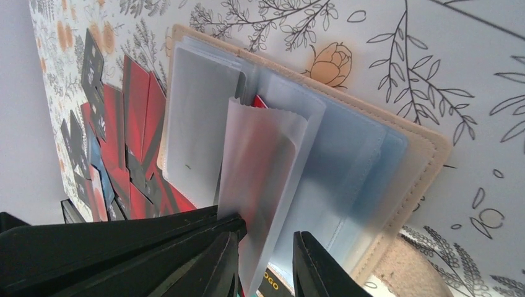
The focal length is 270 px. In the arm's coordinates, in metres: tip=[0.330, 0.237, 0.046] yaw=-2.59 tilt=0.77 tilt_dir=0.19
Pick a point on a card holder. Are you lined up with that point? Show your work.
Card holder: at (426, 145)
Spot straight below the gripper: (316, 217)
Error right in the picture ≈ 0.038 m
Error up in the picture ≈ 0.035 m
Picture right, in the arm's axes = (cos(yaw), sin(yaw)) = (cos(-2.59), sin(-2.59)) = (-0.852, -0.524)
Picture up, in the arm's axes = (-sin(yaw), cos(yaw)) = (0.524, -0.852)
Move = error right × picture right + error up × picture up = 0.038 × (-0.852, -0.524) + 0.035 × (0.524, -0.852) = (-0.014, -0.050) m
New position = tip + move = (0.330, 0.237) + (-0.014, -0.050) = (0.316, 0.187) m
Length of the move = √((-0.014)² + (-0.050)²) = 0.052 m
Lined up (within 0.02 m)? 0.052 ≥ 0.02, so no
